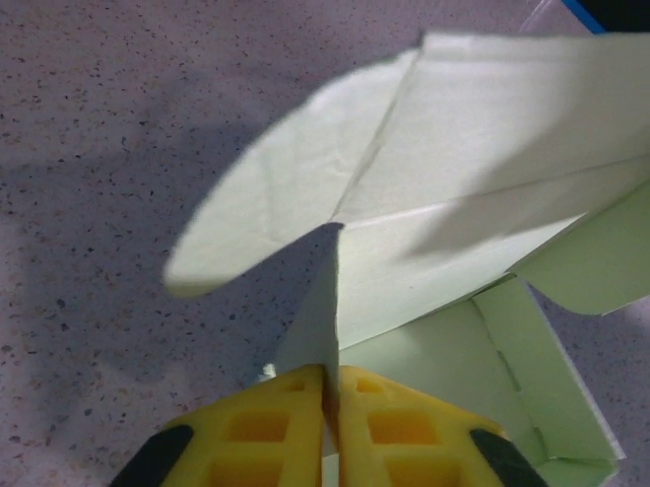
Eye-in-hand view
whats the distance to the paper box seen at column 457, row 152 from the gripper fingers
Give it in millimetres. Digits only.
60
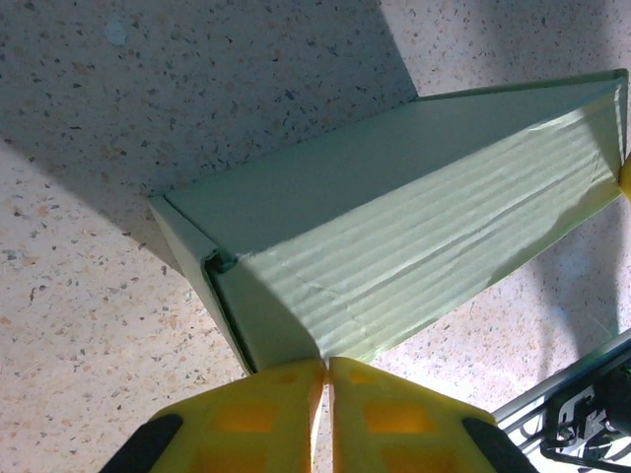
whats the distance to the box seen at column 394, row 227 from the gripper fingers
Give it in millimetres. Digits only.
41
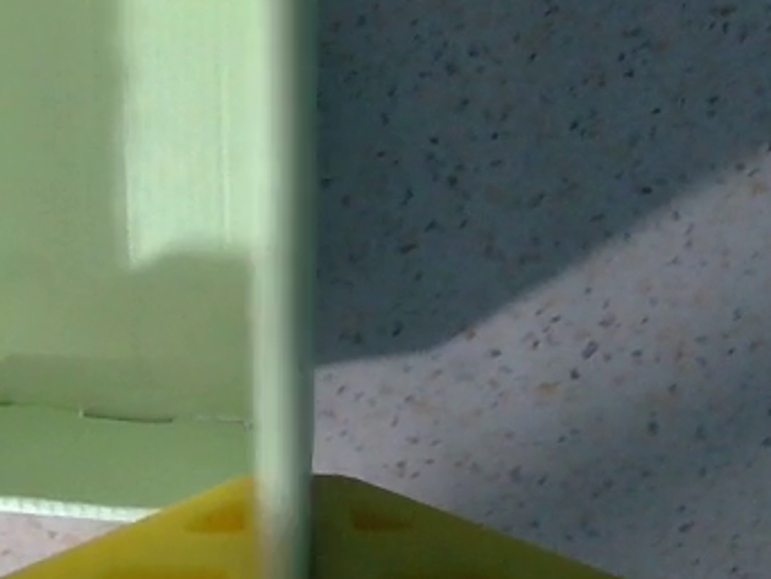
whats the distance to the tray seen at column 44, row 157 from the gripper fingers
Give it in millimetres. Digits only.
153
